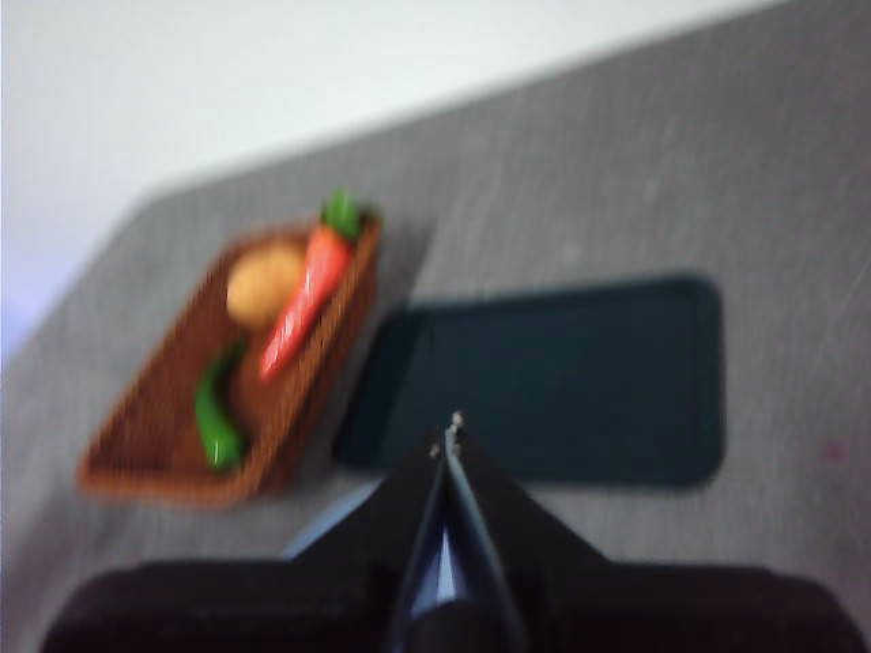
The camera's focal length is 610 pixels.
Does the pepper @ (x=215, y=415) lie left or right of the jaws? Left.
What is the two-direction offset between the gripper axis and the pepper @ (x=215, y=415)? 18.7 centimetres to the left, 17.7 centimetres down.
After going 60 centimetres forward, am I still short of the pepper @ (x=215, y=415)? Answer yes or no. No.
